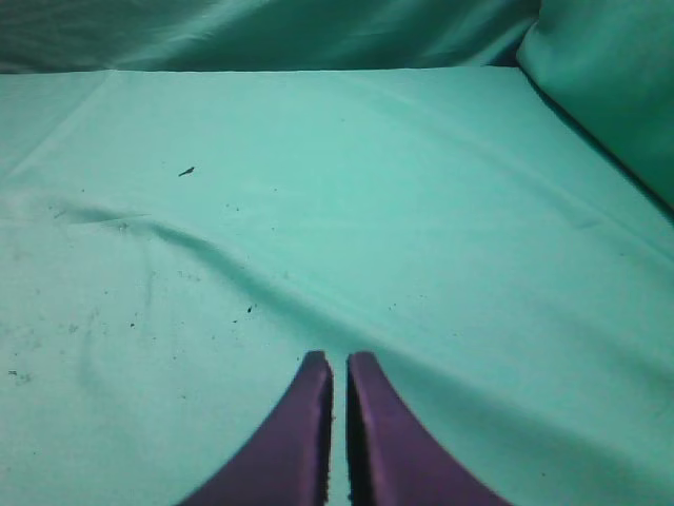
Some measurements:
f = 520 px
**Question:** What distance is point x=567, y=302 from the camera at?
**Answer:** 32.3 centimetres

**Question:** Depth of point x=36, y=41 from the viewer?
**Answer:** 70.1 centimetres

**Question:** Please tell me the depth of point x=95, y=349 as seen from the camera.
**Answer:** 29.4 centimetres

